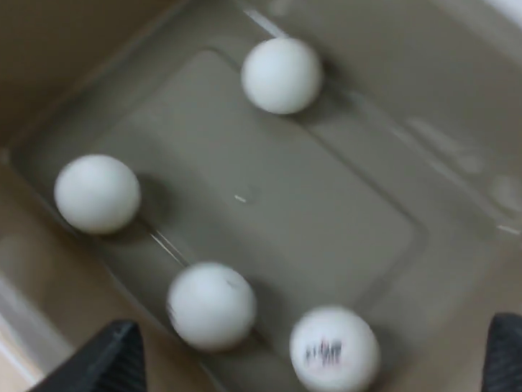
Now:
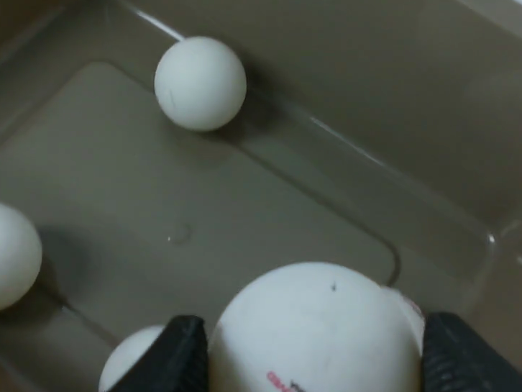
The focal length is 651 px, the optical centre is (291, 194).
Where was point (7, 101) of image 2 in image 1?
[136, 75]
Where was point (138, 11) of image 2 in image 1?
[244, 8]
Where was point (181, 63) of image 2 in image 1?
[266, 59]
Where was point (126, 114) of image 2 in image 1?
[223, 93]
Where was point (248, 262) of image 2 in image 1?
[297, 227]
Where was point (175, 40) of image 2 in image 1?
[270, 36]
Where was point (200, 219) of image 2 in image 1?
[265, 187]
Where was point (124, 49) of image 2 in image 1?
[230, 38]
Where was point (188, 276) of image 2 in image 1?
[248, 231]
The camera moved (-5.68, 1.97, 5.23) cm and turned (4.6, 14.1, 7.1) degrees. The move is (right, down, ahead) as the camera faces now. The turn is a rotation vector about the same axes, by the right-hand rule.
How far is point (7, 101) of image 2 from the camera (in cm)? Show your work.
Same point in image 1: (136, 75)
Lens distortion: small
With the camera's turn undone = (136, 75) rotated by (-4.6, -14.1, -7.1) degrees = (-57, 152)
Parallax in x = -57 − 7 = -64 px
Pixels from centre = -57 − 291 = -348 px
Depth = (focal length × move right − pixels from centre × move ahead) ÷ parallax = (651 × (-5.68) − (-348) × 5.23) ÷ (-64) = (-3697.68 − (-1820.04)) ÷ (-64) = -1877.64 ÷ (-64) = 29.3 cm
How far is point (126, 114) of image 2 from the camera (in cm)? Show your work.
Same point in image 1: (223, 93)
Lens distortion: small
With the camera's turn undone = (223, 93) rotated by (-4.6, -14.1, -7.1) degrees = (45, 162)
Parallax in x = 45 − 126 = -81 px
Pixels from centre = 45 − 291 = -246 px
Depth = (focal length × move right − pixels from centre × move ahead) ÷ parallax = (651 × (-5.68) − (-246) × 5.23) ÷ (-81) = (-3697.68 − (-1286.58)) ÷ (-81) = -2411.1 ÷ (-81) = 29.8 cm
